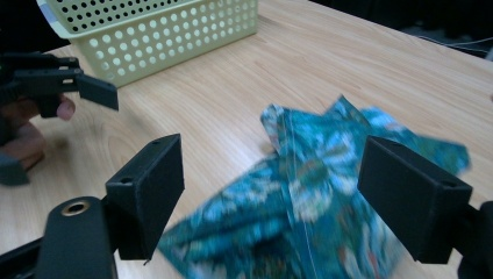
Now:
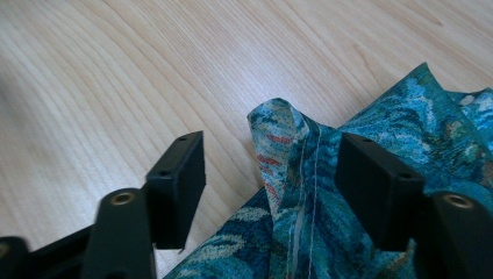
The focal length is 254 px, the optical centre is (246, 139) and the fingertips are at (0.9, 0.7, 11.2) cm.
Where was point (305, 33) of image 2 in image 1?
[291, 93]
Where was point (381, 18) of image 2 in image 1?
[330, 86]
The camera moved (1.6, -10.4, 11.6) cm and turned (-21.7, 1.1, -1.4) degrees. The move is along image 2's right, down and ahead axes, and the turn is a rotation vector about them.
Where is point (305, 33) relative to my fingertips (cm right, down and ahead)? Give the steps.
In image 1: (291, 93)
Lens distortion: small
Corrected for the turn = (291, 93) rotated by (21.7, -1.1, 1.4) degrees = (295, -18)
Parallax in y = -18 - 33 = -51 px
Pixels from centre = -18 - 139 = -157 px
Depth = (focal length * move down - pixels from centre * move ahead) / parallax = (254 * (-10.4) - (-157) * 11.6) / (-51) = (-2641.6 - (-1821.2)) / (-51) = -820.4 / (-51) = 16.1 cm
Right of the camera = (x - centre x) * depth / focal length = (305 - 246) * 16.1 / 254 = 3.7 cm
Down from the camera = (y - centre y) * depth / focal length = (33 - 139) * 16.1 / 254 = -6.7 cm
From the fingertips = (right, down, depth) - fingertips = (3.7, -6.7, 16.1) - (0.9, 0.7, 11.2) = (2.8, -7.4, 4.9) cm
Between the fingers? no
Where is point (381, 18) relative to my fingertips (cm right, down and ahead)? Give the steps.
In image 1: (330, 86)
Lens distortion: small
Corrected for the turn = (330, 86) rotated by (21.7, -1.1, 1.4) degrees = (341, -26)
Parallax in y = -26 - 18 = -44 px
Pixels from centre = -26 - 139 = -165 px
Depth = (focal length * move down - pixels from centre * move ahead) / parallax = (254 * (-10.4) - (-165) * 11.6) / (-44) = (-2641.6 - (-1914)) / (-44) = -727.6 / (-44) = 16.5 cm
Right of the camera: about 8.9 cm
Down from the camera: about -8.0 cm
From the fingertips = (right, down, depth) - fingertips = (8.9, -8.0, 16.5) - (0.9, 0.7, 11.2) = (8.0, -8.7, 5.3) cm
Between the fingers? no
